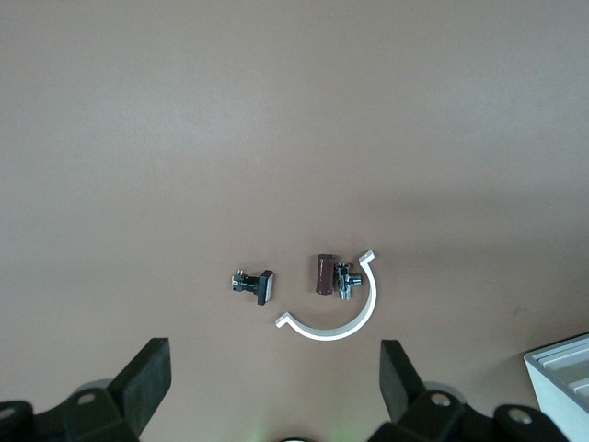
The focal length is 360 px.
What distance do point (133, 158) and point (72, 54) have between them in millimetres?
176

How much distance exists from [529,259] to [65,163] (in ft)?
2.517

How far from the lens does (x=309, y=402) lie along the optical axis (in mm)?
639

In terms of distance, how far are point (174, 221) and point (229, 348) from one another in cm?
24.0

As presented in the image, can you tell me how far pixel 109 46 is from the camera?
0.533 meters

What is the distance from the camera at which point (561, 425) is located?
55.1 centimetres

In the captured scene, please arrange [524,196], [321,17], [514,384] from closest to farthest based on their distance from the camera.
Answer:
[321,17], [524,196], [514,384]

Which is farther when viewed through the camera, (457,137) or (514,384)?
(514,384)

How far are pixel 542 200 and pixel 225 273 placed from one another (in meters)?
0.521

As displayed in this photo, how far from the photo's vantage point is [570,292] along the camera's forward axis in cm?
58.4

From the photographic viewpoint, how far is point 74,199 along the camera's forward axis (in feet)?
1.906

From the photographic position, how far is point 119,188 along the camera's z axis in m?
0.575

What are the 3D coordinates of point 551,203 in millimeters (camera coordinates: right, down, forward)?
(401, -33, 557)

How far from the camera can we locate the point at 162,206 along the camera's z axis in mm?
579

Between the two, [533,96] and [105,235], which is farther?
[105,235]

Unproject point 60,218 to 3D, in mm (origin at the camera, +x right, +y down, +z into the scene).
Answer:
(-394, -10, 588)

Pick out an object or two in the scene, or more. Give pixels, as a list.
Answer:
- ring (369, 306)

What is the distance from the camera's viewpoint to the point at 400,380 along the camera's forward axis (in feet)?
0.386
